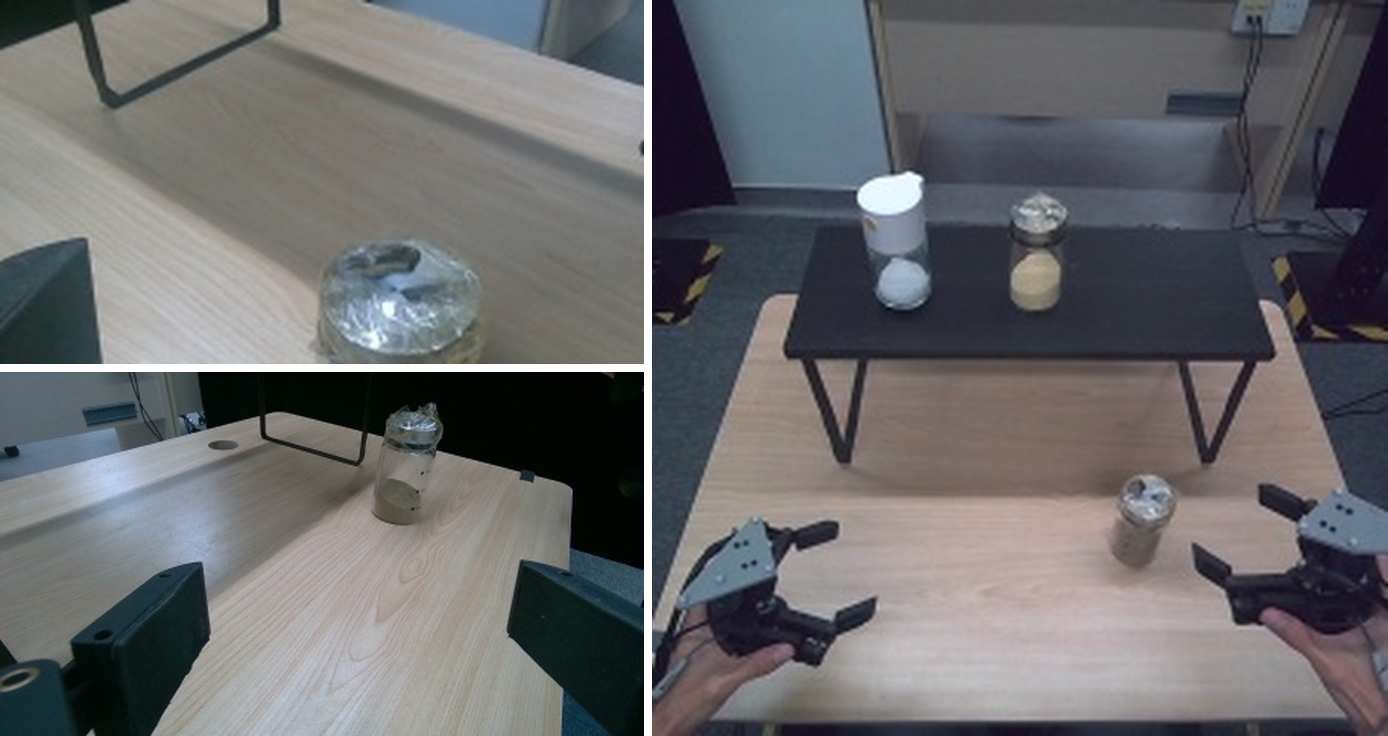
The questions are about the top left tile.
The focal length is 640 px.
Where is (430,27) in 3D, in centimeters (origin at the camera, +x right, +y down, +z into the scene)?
(13.8, -19.4, 82.1)

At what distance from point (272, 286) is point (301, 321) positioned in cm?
4.1

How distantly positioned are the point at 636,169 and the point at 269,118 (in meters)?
0.35

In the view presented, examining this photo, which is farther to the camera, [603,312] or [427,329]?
[603,312]

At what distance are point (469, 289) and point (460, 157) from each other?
329mm

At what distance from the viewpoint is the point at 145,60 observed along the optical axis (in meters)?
0.77

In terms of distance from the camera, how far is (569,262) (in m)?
0.47

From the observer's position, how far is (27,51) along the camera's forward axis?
79.1 cm

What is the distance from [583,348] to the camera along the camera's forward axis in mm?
405

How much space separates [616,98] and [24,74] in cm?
64.7

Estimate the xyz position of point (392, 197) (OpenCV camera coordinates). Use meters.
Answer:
(0.060, 0.014, 0.540)

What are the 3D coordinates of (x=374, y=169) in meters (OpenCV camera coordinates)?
(0.047, -0.011, 0.575)

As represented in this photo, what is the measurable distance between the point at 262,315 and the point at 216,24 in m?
0.51

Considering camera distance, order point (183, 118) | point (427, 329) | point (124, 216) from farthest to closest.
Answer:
1. point (183, 118)
2. point (124, 216)
3. point (427, 329)

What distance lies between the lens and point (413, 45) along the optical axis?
0.78m

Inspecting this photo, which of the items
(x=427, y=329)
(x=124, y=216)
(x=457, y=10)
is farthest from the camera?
(x=457, y=10)

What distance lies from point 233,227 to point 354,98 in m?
0.23

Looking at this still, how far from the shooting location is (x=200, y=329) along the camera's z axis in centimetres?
42.9

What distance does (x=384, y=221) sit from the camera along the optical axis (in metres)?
0.52

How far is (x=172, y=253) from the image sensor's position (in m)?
0.49

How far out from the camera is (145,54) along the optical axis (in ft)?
2.56

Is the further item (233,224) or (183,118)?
(183,118)

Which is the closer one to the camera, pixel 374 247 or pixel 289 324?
pixel 374 247
